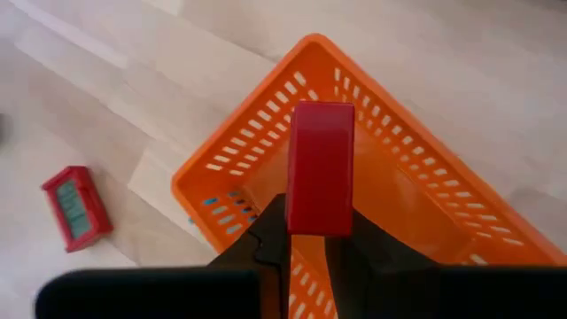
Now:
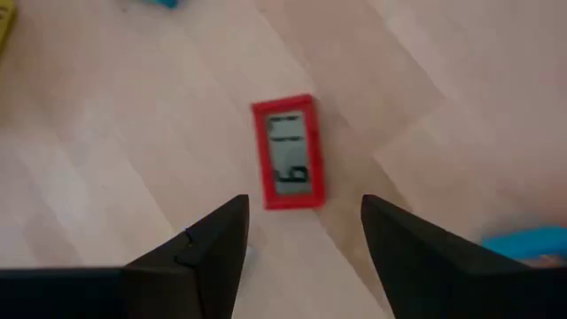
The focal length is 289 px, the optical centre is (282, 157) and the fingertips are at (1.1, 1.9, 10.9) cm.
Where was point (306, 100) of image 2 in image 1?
[69, 170]
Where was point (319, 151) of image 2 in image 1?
[97, 198]
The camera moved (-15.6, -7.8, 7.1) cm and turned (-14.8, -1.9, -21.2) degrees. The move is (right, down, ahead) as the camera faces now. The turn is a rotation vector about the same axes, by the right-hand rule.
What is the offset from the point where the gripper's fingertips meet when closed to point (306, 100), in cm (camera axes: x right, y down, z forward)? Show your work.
In image 1: (69, 170)
Lens distortion: small
With the camera's turn undone = (69, 170) rotated by (14.8, 1.9, 21.2) degrees = (96, 17)
Shift in x = 96 - 306 = -210 px
Pixels from centre = 96 - 282 = -186 px
Depth = (focal length × move right - pixels from centre × move ahead) / shift = (289 × (-15.6) - (-186) × 7.1) / (-210) = (-4508.4 - (-1320.6)) / (-210) = -3187.8 / (-210) = 15.2 cm
Right of the camera = (x - centre x) × depth / focal length = (306 - 282) × 15.2 / 289 = 1.3 cm
Down from the camera = (y - centre y) × depth / focal length = (100 - 157) × 15.2 / 289 = -3.0 cm
From the fingertips = (right, down, depth) - fingertips = (1.3, -3.0, 15.2) - (1.1, 1.9, 10.9) = (0.2, -4.9, 4.3) cm
Between the fingers? no
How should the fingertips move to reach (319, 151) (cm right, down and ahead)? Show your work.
In image 1: (97, 198)
Lens distortion: small
With the camera's turn undone = (97, 198) rotated by (14.8, 1.9, 21.2) degrees = (117, 56)
Shift in x = 117 - 319 = -202 px
Pixels from centre = 117 - 282 = -165 px
Depth = (focal length × move right - pixels from centre × move ahead) / shift = (289 × (-15.6) - (-165) × 7.1) / (-202) = (-4508.4 - (-1171.5)) / (-202) = -3336.9 / (-202) = 16.5 cm
Right of the camera = (x - centre x) × depth / focal length = (319 - 282) × 16.5 / 289 = 2.1 cm
Down from the camera = (y - centre y) × depth / focal length = (151 - 157) × 16.5 / 289 = -0.3 cm
From the fingertips = (right, down, depth) - fingertips = (2.1, -0.3, 16.5) - (1.1, 1.9, 10.9) = (1.0, -2.2, 5.6) cm
Between the fingers? no
